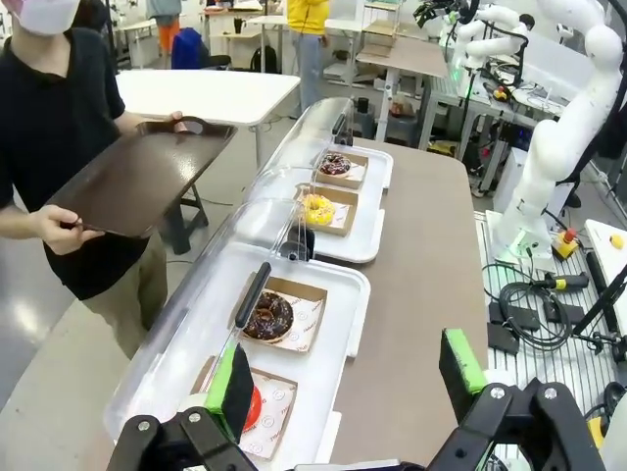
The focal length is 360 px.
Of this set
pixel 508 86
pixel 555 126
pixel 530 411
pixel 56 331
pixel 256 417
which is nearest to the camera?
pixel 530 411

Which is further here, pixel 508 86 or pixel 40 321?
pixel 508 86

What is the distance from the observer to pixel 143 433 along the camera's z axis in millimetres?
81

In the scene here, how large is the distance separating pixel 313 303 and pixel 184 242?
4.315 ft

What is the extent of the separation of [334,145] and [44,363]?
1537mm

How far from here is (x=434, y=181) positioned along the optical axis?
992 mm

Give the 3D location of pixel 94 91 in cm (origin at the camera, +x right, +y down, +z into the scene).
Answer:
(-39.1, -27.9, 53.3)

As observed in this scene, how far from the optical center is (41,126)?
44.3cm

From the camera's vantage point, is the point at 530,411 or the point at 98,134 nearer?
the point at 530,411

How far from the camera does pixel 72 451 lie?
3.282ft

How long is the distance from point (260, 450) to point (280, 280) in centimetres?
30.0

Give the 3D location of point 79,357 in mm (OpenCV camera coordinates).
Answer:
(-1014, 511, 1308)

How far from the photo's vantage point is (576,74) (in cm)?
163.1

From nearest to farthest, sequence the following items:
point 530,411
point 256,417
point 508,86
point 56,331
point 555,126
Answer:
point 530,411
point 256,417
point 555,126
point 56,331
point 508,86

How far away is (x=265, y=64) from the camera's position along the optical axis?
3445 millimetres

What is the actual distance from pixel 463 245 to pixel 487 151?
1908 millimetres

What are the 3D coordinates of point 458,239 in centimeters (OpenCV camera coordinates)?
(37.2, -0.8, 82.2)

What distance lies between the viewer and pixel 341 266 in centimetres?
73.1

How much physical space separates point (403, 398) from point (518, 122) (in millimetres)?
2150

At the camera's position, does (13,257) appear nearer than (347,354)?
No

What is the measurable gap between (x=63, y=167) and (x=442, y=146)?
255.5 centimetres

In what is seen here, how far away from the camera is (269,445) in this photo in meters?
0.44

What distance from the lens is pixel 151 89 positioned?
1.36 m
